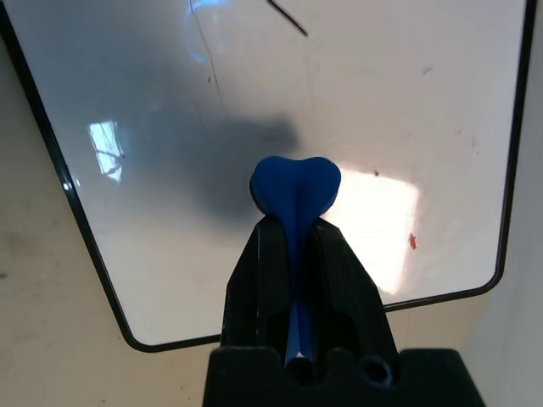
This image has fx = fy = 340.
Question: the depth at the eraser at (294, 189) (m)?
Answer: 0.115

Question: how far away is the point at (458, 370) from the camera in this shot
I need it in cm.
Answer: 6.1

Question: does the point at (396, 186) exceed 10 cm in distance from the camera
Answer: yep

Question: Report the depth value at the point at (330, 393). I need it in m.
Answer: 0.057

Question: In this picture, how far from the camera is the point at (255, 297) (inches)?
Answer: 3.1

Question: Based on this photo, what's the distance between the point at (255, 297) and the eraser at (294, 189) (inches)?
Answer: 1.8

